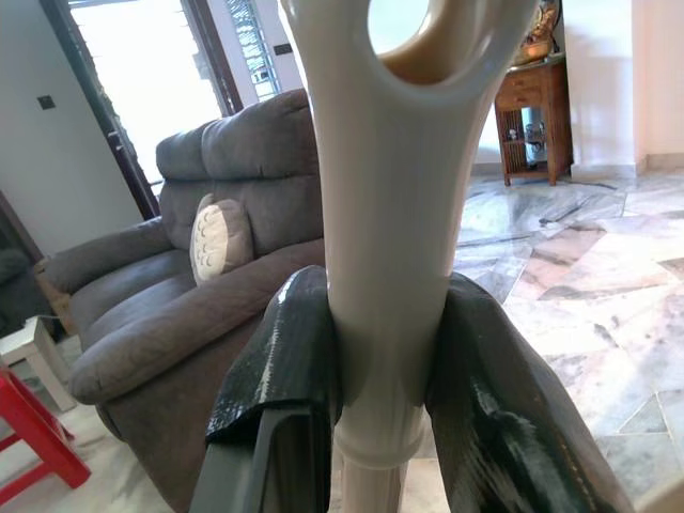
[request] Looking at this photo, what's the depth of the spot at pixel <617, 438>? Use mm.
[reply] Seen from the camera, the spot at pixel <617, 438> lies at a depth of 943mm.
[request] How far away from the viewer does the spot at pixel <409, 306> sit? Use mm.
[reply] The camera sees the spot at pixel <409, 306> at a depth of 70mm.
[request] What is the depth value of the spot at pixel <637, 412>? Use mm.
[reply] In camera coordinates, the spot at pixel <637, 412> has a depth of 986mm.
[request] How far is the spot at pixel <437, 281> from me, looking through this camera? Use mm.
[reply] In this image, the depth of the spot at pixel <437, 281> is roughly 72mm.
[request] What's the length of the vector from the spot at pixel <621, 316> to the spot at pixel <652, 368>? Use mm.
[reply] The distance separating the spot at pixel <621, 316> and the spot at pixel <652, 368> is roughly 231mm.
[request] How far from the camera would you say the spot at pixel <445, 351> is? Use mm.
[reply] The spot at pixel <445, 351> is at a depth of 73mm.
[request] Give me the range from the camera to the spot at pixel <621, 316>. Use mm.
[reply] The spot at pixel <621, 316> appears at a camera distance of 1283mm.
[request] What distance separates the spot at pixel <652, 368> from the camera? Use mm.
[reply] The range from the camera to the spot at pixel <652, 368> is 1081mm.
